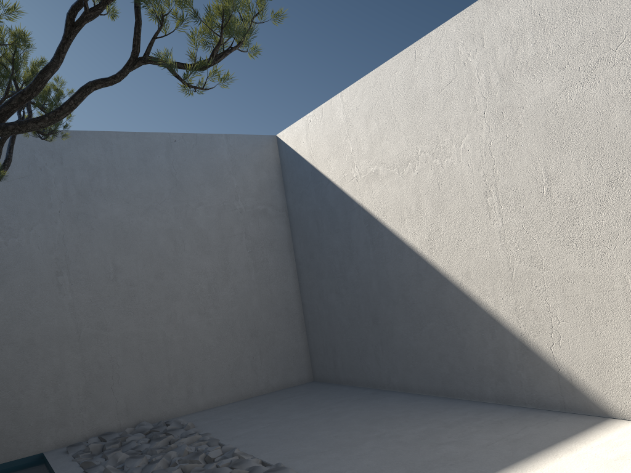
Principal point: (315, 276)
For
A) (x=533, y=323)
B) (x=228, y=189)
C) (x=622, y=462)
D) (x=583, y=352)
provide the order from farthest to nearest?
(x=228, y=189), (x=533, y=323), (x=583, y=352), (x=622, y=462)

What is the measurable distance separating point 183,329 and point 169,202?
1.25 meters

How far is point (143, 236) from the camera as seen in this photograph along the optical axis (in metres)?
5.17

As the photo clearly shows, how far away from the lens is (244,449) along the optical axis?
3.73 m

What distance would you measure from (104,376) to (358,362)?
233 cm

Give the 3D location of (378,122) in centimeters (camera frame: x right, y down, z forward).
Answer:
(53, -130, 461)

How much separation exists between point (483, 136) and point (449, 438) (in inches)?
79.5

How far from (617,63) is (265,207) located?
3.68 metres

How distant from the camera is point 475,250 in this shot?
3.91 meters

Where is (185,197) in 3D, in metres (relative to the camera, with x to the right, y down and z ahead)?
(-1.30, -0.78, 5.42)

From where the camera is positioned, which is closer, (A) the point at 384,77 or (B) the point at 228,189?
(A) the point at 384,77

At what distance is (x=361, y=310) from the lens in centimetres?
512

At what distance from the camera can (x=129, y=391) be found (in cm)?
496

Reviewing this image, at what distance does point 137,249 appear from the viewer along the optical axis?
5.12 m

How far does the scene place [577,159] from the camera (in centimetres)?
320

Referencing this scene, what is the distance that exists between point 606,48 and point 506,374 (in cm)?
212

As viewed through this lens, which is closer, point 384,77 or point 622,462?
point 622,462

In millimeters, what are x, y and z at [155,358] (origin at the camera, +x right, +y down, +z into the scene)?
(-1501, 777, 5115)

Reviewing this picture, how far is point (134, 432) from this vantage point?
183 inches

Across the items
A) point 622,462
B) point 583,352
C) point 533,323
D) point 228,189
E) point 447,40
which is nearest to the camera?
point 622,462

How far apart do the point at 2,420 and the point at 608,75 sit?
16.2 feet

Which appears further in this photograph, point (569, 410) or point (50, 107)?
point (569, 410)

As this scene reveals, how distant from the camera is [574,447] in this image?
2829 mm
